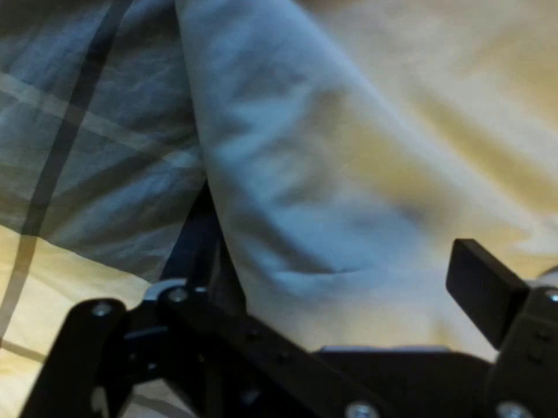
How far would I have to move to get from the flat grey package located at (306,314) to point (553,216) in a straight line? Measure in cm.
no flat grey package in this image
How far does the cloth located at (341,174) sit from point (386,126)? Measure in cm.
around 3.0 cm
